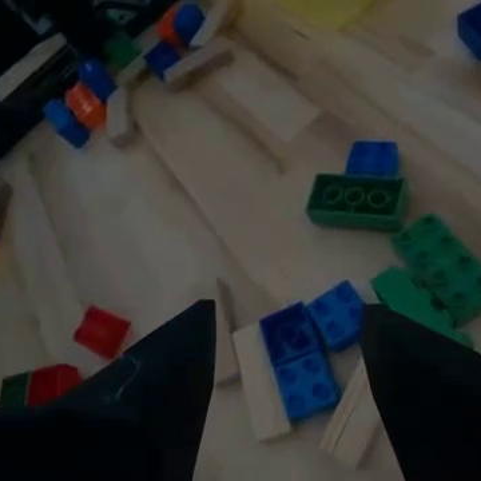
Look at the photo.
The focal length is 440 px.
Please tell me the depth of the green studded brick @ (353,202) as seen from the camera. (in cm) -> 30.5 cm
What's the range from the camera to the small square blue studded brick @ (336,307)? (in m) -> 0.272 m
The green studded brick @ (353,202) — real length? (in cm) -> 6.6 cm
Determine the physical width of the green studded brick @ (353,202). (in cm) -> 3.6 cm
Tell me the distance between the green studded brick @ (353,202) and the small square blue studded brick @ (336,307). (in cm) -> 7.8 cm
